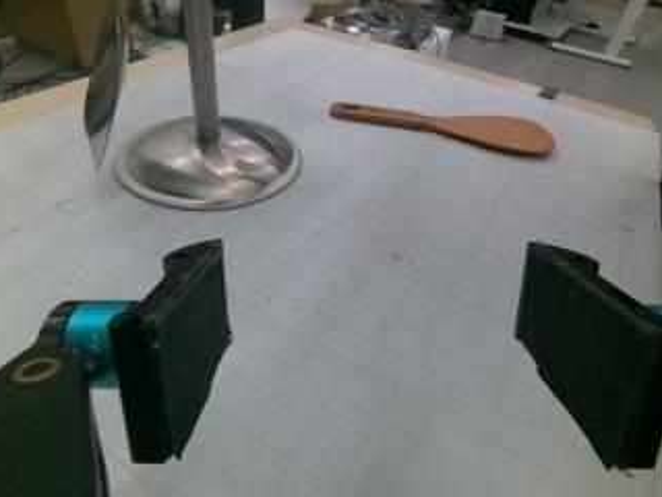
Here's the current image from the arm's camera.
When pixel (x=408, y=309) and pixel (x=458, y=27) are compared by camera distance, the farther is pixel (x=458, y=27).
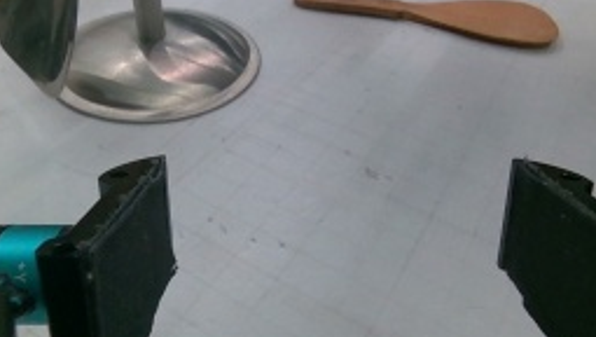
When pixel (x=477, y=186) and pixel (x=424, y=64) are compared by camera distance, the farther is pixel (x=424, y=64).
